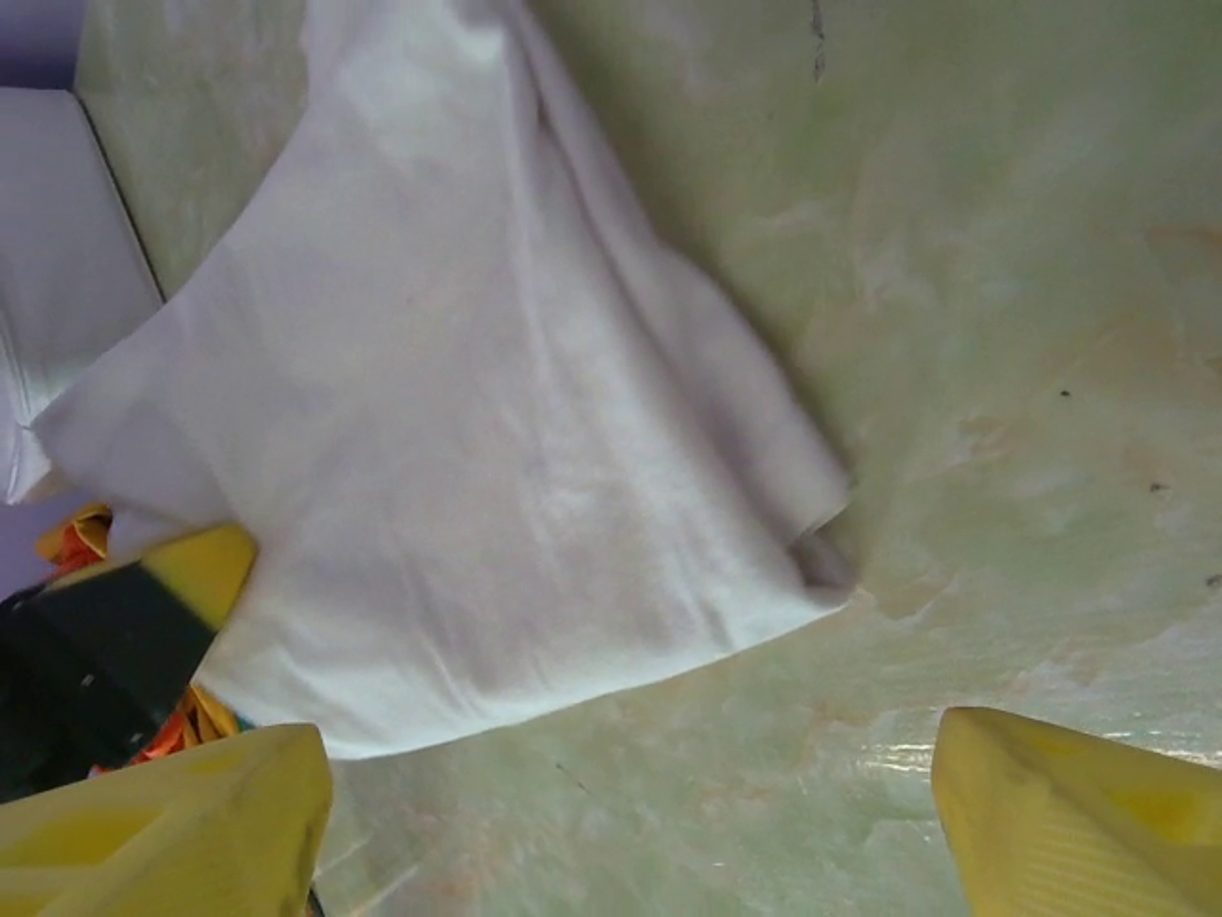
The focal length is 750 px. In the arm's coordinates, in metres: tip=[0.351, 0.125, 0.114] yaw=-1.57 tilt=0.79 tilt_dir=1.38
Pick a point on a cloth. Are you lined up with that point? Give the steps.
Cloth: at (524, 472)
Where the gripper would land, going straight down: (951, 522)
Offset right in the image ~ -0.136 m
Offset up in the image ~ -0.015 m, after correcting for the viewing angle (in raw pixels, the point is above the landing spot)
Image right, in the arm's axes = (cos(yaw), sin(yaw)) = (cos(-1.57), sin(-1.57)) = (0.001, -1.000)
Image up, in the arm's axes = (-sin(yaw), cos(yaw)) = (1.000, 0.001)
Move = offset right * image right + offset up * image up = -0.136 * (0.001, -1.000) + (-0.015) * (1.000, 0.001) = (-0.015, 0.136) m
Target = tip + move = (0.351, 0.125) + (-0.015, 0.136) = (0.336, 0.261) m
Length of the move = sqrt((-0.015)**2 + 0.136**2) = 0.137 m
Lined up (within 0.02 m)? 0.137 >= 0.02, so no
